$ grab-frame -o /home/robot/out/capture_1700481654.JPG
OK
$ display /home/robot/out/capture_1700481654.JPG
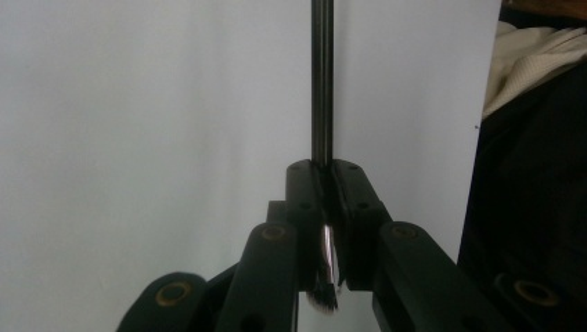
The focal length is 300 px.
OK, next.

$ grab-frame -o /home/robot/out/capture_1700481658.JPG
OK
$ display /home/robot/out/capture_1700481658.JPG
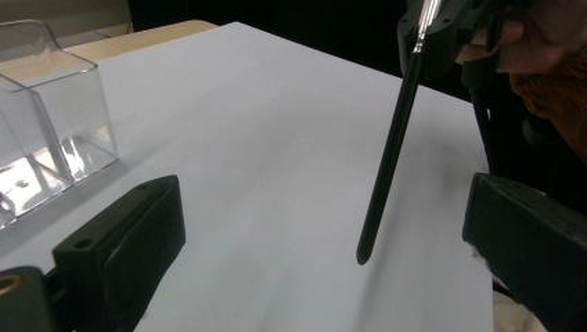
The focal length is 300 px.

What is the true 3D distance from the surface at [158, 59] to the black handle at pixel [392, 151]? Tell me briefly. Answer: Approximately 15.7 inches.
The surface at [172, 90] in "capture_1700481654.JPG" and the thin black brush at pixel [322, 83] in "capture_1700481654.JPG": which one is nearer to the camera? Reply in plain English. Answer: The thin black brush at pixel [322, 83] in "capture_1700481654.JPG", by the look of it.
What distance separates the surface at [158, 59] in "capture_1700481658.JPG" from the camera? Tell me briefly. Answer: 16.6 inches from the camera.
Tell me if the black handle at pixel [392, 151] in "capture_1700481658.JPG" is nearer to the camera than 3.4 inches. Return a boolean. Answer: False
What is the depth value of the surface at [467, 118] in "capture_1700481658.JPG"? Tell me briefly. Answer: Maybe 17.6 inches.
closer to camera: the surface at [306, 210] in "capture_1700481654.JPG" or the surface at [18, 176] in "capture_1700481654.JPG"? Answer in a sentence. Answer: The surface at [306, 210] in "capture_1700481654.JPG" is nearer the lens.
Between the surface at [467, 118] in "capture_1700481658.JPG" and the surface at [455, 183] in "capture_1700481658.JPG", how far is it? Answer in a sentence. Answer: I get 6.9 inches.
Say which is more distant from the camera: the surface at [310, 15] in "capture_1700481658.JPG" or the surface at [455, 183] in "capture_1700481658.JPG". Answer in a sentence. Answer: The surface at [310, 15] in "capture_1700481658.JPG" lies farther out.
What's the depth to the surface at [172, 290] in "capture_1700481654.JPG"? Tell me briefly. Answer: Somewhere near 2.3 inches.
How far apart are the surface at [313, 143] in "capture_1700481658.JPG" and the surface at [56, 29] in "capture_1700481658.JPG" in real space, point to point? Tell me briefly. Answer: Somewhere around 62.2 inches.
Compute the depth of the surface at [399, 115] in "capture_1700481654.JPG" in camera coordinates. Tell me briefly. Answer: Roughly 7.3 inches.
